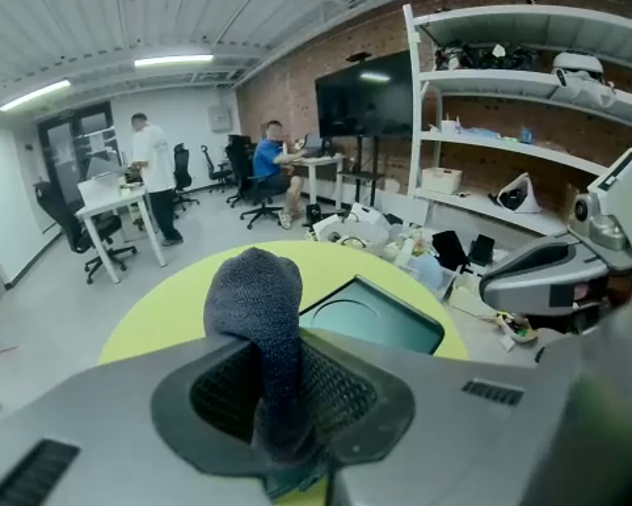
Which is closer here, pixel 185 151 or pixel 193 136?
pixel 185 151

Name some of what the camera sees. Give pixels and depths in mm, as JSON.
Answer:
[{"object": "box", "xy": [376, 315], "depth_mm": 243}, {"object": "worktop", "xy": [159, 307], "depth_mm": 325}, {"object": "cloth", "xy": [260, 332], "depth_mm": 80}]

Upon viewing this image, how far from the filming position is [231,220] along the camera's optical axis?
266.0 centimetres

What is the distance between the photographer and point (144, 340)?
25.9 centimetres

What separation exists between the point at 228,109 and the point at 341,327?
6.064 meters

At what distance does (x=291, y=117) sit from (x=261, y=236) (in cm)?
241.0

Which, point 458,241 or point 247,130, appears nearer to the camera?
point 458,241

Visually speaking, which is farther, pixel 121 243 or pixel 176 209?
pixel 176 209

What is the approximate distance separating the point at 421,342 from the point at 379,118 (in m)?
2.084

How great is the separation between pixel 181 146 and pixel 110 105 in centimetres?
228.2

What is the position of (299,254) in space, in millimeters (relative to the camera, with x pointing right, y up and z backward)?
(-41, -5, -502)

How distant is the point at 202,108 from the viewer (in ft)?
12.266

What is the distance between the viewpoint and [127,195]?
1.194 metres

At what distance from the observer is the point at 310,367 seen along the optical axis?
9.1cm

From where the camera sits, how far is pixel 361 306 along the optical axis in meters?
0.257

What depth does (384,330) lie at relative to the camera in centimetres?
22.4

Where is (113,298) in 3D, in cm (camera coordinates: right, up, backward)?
(-172.1, -45.9, -119.2)

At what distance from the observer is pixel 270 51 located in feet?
8.515
